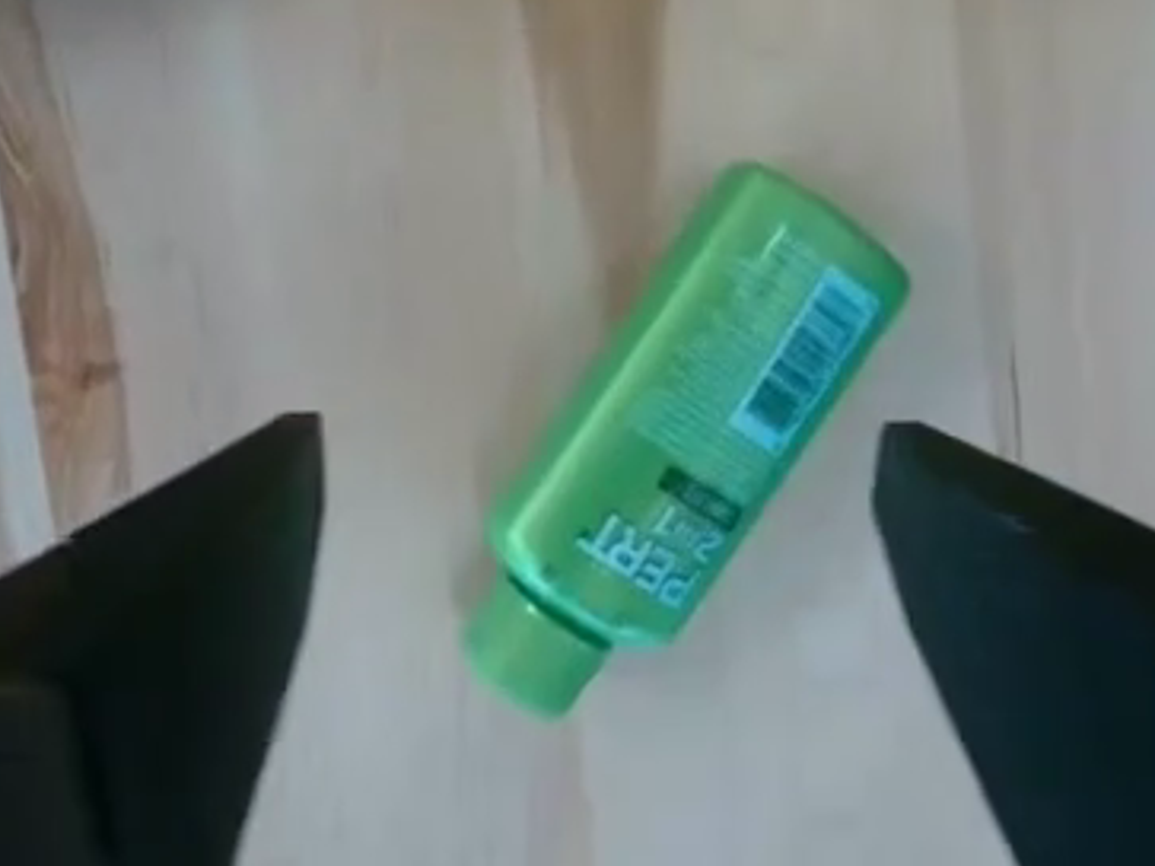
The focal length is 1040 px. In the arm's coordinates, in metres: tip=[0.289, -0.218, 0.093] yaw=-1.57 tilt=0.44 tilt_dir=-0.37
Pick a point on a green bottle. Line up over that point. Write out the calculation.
Green bottle: pixel (625, 514)
Spot straight below the gripper: (486, 435)
Gap right in the picture ≈ 0.020 m
Gap up in the picture ≈ -0.012 m
Picture right, in the arm's axes = (cos(yaw), sin(yaw)) = (cos(-1.57), sin(-1.57)) = (0.001, -1.000)
Picture up, in the arm's axes = (-sin(yaw), cos(yaw)) = (1.000, 0.001)
Move = gap right × picture right + gap up × picture up = 0.020 × (0.001, -1.000) + (-0.012) × (1.000, 0.001) = (-0.012, -0.020) m
Goal = tip + move = (0.289, -0.218) + (-0.012, -0.020) = (0.277, -0.238) m
Length of the move = √((-0.012)² + (-0.020)²) = 0.023 m
Lined up already (within 0.02 m)? 0.023 ≥ 0.02, so no
